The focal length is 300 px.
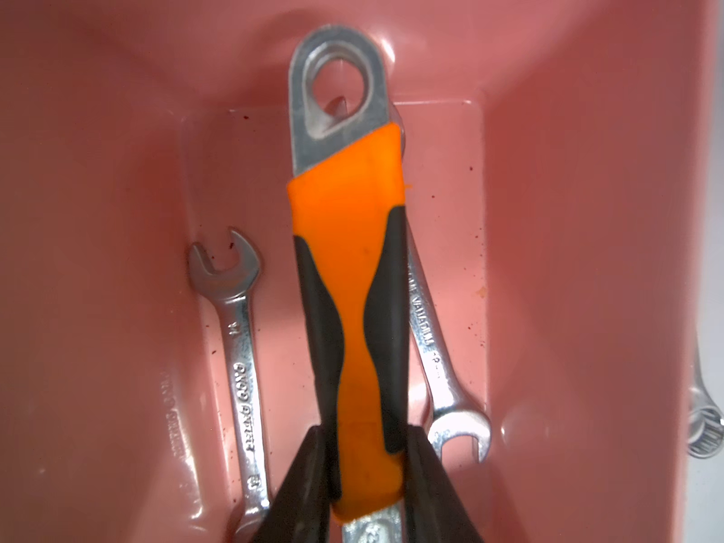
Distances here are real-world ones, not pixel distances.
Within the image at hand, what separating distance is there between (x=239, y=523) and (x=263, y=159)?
0.163 metres

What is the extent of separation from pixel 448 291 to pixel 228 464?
0.438 feet

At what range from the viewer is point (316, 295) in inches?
3.32

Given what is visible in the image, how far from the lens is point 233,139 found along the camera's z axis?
130mm

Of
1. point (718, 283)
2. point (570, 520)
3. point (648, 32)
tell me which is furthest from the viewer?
point (718, 283)

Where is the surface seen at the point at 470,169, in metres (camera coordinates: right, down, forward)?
(0.051, -0.045, 0.140)

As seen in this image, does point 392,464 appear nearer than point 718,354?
Yes

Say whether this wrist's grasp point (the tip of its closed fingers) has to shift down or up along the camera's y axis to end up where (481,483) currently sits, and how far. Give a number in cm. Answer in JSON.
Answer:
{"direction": "down", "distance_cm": 5.6}

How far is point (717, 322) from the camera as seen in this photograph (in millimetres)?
160

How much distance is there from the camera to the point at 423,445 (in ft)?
0.270

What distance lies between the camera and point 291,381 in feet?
0.487

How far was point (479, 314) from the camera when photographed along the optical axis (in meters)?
0.150

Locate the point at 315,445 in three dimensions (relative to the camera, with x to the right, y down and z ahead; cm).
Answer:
(-1.2, 4.3, 8.1)

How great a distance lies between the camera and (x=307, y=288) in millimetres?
85

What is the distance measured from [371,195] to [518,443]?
0.435ft

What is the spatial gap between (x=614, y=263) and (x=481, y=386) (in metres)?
0.092

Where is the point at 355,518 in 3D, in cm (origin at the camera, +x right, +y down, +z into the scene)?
(-0.2, 6.3, 8.3)

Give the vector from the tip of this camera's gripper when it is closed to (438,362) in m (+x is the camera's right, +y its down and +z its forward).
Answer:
(0.034, -0.008, 0.051)

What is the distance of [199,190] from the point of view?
132 mm

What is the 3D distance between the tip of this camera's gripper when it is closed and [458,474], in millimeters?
94

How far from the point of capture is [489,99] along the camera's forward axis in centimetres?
12.6

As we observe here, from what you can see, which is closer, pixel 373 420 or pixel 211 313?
pixel 373 420

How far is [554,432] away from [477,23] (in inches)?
5.47

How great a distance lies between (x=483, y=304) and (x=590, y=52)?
10.0 centimetres

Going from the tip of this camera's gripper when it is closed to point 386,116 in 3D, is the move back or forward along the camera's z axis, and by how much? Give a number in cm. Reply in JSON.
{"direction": "back", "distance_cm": 1.8}

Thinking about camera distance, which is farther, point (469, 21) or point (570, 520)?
point (570, 520)

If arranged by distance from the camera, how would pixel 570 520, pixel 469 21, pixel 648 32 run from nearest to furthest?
pixel 648 32
pixel 469 21
pixel 570 520
